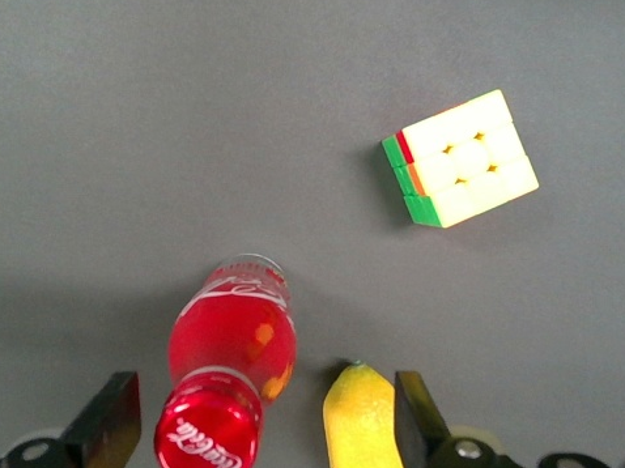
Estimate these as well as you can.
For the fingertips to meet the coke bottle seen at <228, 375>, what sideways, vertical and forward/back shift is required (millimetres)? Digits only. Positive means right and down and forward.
-8, -9, -13
